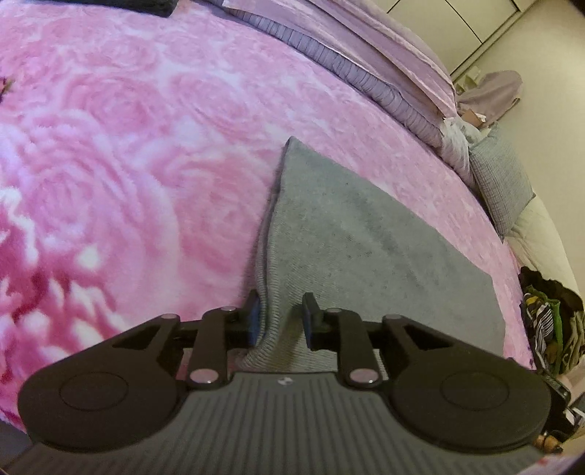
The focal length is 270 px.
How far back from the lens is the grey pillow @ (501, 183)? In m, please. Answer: Depth: 0.786 m.
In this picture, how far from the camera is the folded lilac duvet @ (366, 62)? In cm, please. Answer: It's 59.1 cm away.
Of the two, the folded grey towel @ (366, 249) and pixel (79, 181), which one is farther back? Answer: The farther one is the folded grey towel @ (366, 249).
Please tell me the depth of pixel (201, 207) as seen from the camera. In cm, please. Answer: 18.4 cm, roughly.
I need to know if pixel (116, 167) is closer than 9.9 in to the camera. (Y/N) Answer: Y.
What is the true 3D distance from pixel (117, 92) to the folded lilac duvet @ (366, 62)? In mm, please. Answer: Straight line: 628 mm.
